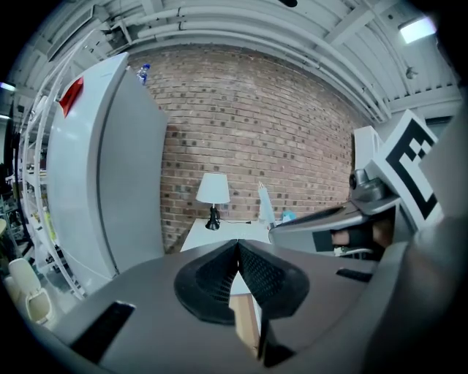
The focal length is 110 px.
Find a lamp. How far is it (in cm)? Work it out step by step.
Pixel: (213, 190)
Edges: (201, 201), (228, 201)
Apparent size = 228 - 201 = 27 px
Real size ~ 15.8 cm
Distance = focal length * real size / apparent size = 110 * 15.8 / 27 = 64.4 cm
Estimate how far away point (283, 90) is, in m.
0.820
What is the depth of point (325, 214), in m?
0.124
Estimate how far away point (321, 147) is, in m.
0.934
